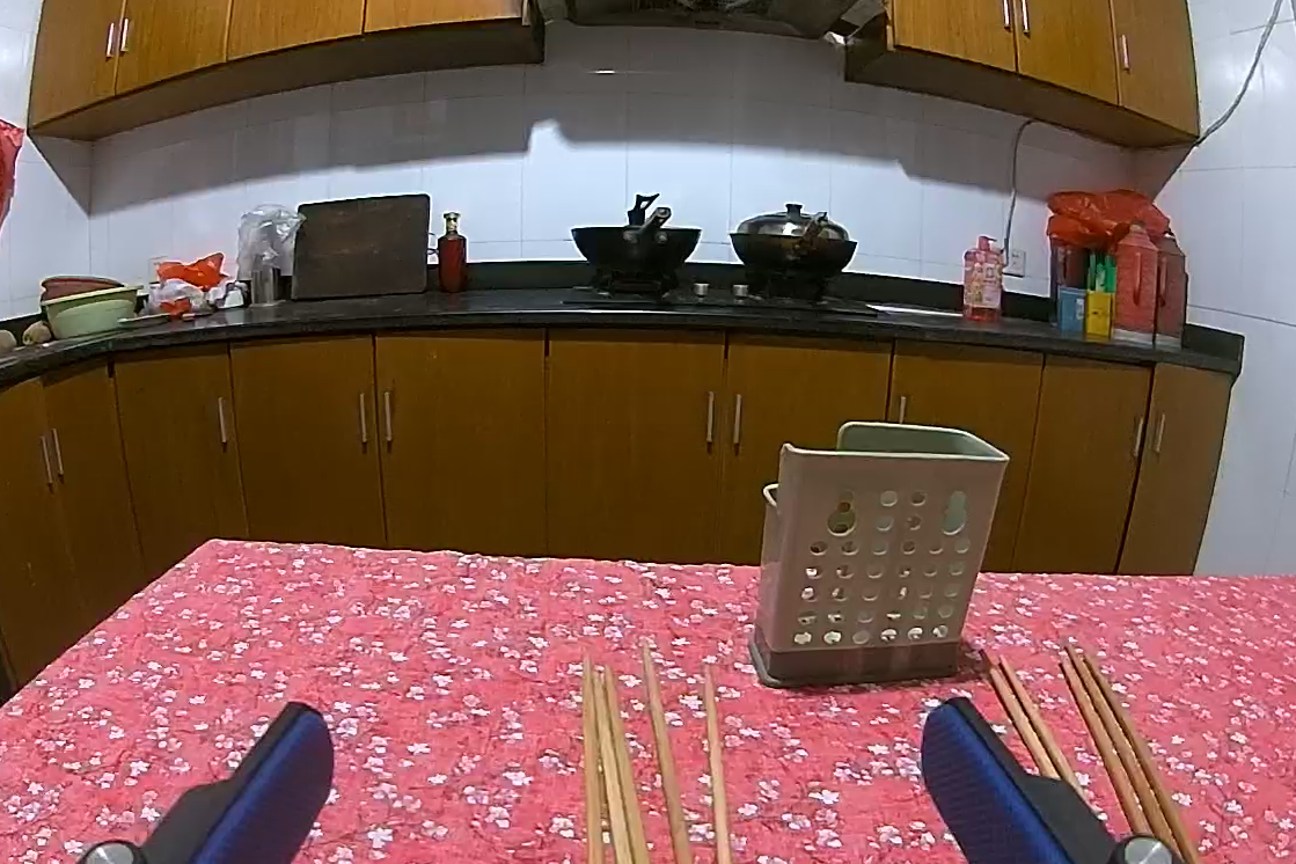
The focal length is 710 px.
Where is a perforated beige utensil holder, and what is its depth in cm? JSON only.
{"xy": [875, 527], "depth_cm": 37.0}
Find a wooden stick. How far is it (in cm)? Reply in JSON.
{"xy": [656, 705], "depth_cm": 37.5}
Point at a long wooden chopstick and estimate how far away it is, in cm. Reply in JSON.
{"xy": [591, 700], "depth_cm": 38.7}
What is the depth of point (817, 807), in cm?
30.3
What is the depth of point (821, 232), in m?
1.585
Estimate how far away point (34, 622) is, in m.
1.161
